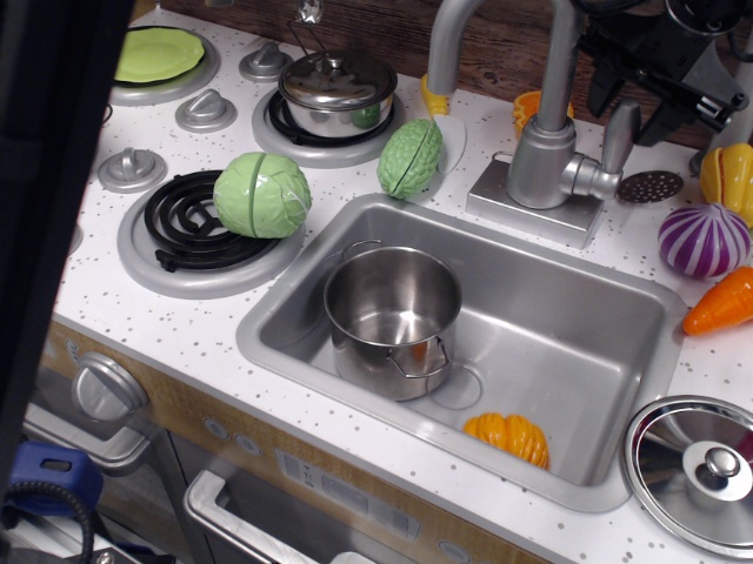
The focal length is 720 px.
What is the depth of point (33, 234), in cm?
14.2
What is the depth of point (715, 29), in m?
0.361
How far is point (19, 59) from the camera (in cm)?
12.2
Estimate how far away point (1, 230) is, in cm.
13.7
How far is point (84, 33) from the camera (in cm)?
12.7
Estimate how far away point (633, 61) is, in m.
0.428
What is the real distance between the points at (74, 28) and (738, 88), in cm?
38.7
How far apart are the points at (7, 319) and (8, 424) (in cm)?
3.1
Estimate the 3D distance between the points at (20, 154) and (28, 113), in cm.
0.8
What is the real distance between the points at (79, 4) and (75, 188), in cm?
3.6
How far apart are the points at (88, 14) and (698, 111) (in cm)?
38.7
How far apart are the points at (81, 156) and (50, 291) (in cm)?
3.2
